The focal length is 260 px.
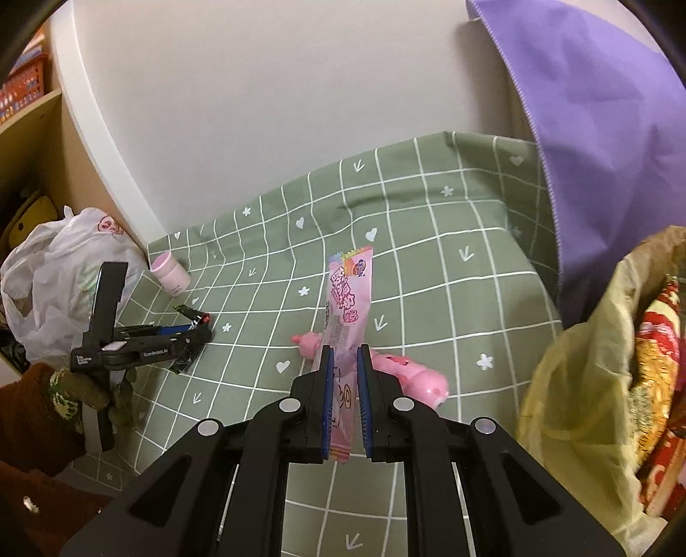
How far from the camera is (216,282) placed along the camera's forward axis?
0.387m

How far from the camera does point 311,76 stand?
234 millimetres

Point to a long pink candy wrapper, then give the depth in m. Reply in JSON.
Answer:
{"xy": [348, 300], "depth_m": 0.141}

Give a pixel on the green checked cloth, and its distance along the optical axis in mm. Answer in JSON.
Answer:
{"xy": [429, 266], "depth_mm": 239}

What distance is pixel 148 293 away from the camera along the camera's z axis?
385mm

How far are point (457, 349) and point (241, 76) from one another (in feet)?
1.275

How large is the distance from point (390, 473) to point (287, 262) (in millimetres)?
283

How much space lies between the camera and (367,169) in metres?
0.277

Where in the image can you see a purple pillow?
[600, 129]

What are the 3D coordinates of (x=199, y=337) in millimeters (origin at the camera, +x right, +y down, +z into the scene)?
(-171, 59, 281)

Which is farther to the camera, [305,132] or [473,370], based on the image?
[305,132]

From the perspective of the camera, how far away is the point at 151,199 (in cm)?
39.5

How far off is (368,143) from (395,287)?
0.183 m

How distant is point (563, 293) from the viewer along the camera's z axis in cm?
18.2

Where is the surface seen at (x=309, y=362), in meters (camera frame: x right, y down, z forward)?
(-0.031, 0.071, 0.245)

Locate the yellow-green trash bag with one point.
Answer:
(592, 386)

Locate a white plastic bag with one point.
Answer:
(52, 274)

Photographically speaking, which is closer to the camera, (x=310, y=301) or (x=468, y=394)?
(x=468, y=394)

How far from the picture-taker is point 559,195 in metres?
0.163

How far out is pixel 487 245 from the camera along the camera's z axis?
0.712 feet

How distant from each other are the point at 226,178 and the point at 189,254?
0.178 metres

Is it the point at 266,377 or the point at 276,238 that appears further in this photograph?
the point at 276,238
